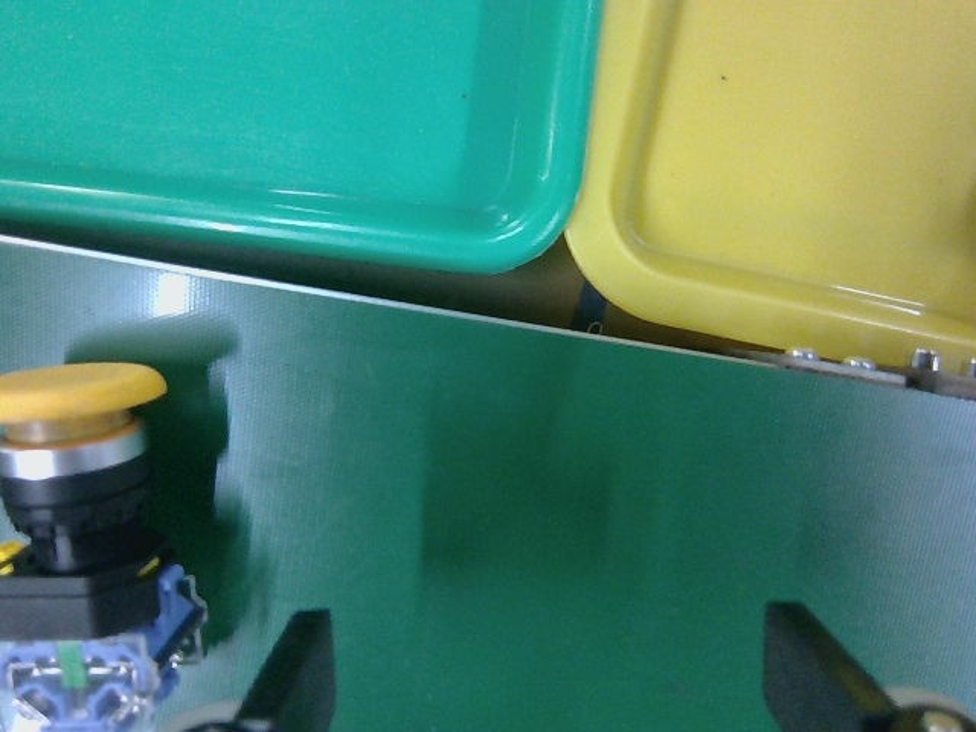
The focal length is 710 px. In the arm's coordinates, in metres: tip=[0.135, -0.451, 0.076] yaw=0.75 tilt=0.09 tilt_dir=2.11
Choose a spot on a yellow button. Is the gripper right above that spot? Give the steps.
Yellow button: at (77, 389)
Going straight down, the gripper lands at: (539, 605)
Gap right in the picture ≈ -0.095 m
Gap up in the picture ≈ 0.055 m
Picture right, in the arm's axes = (cos(yaw), sin(yaw)) = (cos(0.75), sin(0.75)) = (0.732, 0.682)
Picture up, in the arm's axes = (-sin(yaw), cos(yaw)) = (-0.682, 0.732)
Move = gap right * picture right + gap up * picture up = -0.095 * (0.732, 0.682) + 0.055 * (-0.682, 0.732) = (-0.107, -0.025) m
Target = tip + move = (0.135, -0.451) + (-0.107, -0.025) = (0.028, -0.476) m
Distance to move = sqrt((-0.107)^2 + (-0.025)^2) = 0.110 m
Lined up (within 0.02 m)? 0.110 >= 0.02, so no
